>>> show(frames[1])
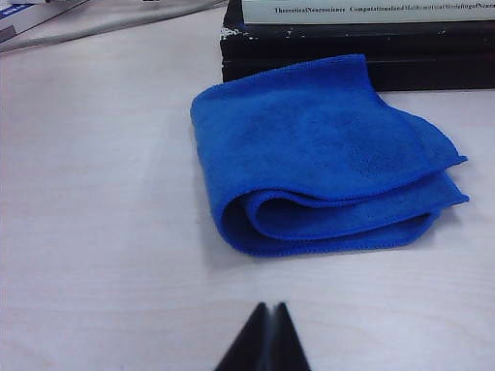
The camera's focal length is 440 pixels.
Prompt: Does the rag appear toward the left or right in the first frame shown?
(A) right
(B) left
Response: (A) right

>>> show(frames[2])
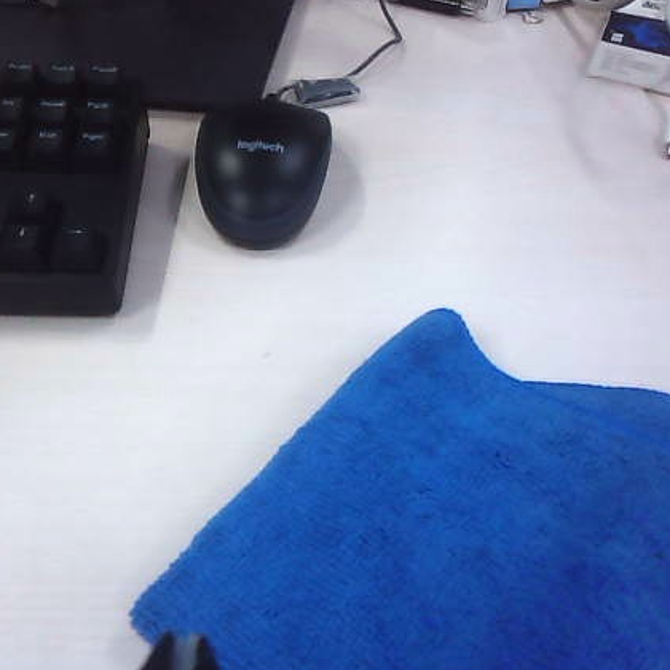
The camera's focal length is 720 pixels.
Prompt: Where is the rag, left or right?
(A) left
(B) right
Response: (B) right

